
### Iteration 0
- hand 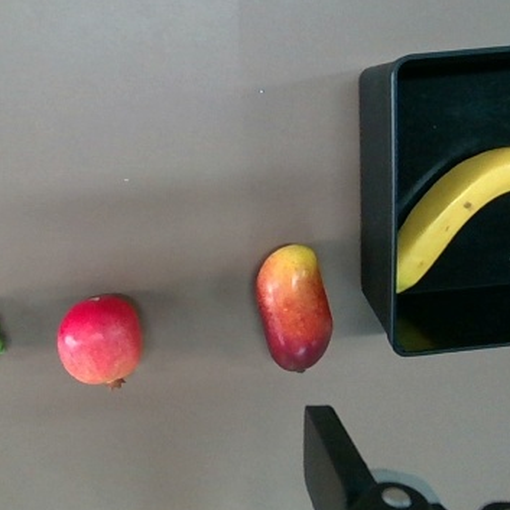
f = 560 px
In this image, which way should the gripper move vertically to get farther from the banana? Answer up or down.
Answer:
Down
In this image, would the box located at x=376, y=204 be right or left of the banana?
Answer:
Left
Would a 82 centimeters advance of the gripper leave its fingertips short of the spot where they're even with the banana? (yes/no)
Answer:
No

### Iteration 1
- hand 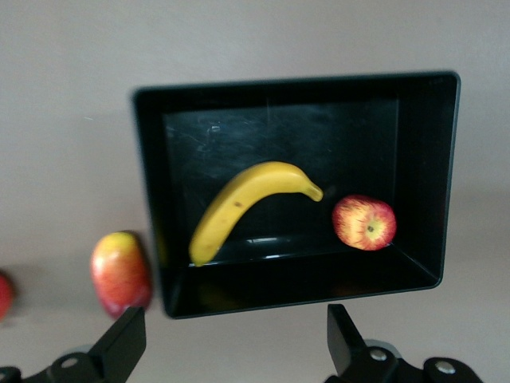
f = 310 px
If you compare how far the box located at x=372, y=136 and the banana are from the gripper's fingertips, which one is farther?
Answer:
The box
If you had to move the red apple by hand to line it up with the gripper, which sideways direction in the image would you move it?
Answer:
Right
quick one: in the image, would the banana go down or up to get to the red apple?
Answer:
Down

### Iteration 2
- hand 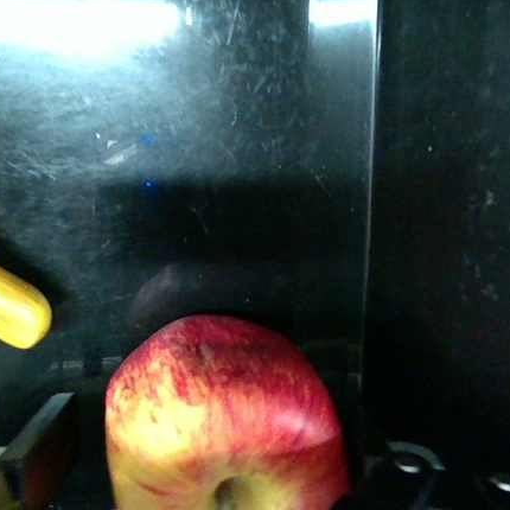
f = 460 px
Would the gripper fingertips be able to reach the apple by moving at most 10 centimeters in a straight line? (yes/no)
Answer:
Yes
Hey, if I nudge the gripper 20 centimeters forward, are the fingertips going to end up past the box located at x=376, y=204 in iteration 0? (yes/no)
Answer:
No
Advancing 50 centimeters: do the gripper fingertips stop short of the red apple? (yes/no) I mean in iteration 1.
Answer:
No
